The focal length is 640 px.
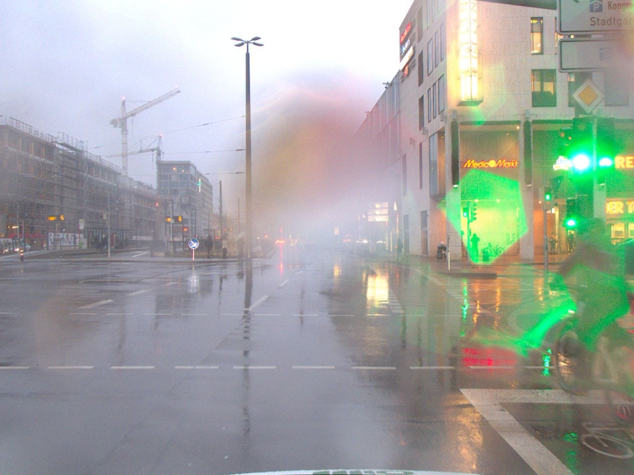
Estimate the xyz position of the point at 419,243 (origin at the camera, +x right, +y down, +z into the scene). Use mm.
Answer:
(8773, 461, 54394)

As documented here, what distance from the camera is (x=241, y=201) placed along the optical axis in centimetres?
3928

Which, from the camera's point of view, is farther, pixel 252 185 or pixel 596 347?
pixel 252 185

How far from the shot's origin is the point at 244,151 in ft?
148

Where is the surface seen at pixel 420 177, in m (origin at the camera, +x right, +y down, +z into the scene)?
(8.75, -4.80, 53.82)

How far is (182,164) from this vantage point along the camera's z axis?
38.5 meters

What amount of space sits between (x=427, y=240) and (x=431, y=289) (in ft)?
12.2

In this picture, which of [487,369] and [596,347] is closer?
[596,347]

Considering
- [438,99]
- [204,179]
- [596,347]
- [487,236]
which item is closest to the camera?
[596,347]

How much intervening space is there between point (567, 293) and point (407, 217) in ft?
166

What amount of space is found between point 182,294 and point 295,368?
32193 millimetres

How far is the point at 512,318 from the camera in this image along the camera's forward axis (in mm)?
12049

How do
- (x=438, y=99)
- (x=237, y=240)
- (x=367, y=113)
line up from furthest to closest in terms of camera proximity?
1. (x=367, y=113)
2. (x=438, y=99)
3. (x=237, y=240)

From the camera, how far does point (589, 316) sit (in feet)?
17.7

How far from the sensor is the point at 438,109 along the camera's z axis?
156 feet

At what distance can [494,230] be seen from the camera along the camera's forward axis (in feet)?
166

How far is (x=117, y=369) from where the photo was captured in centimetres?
727

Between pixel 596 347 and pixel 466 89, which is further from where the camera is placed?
pixel 466 89

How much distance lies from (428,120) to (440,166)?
4557 millimetres

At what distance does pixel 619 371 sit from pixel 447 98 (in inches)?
1636

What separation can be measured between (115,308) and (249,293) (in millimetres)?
32009

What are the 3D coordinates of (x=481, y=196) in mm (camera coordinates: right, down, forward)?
(12474, -2980, 48179)

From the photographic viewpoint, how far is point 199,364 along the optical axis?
7.66 metres
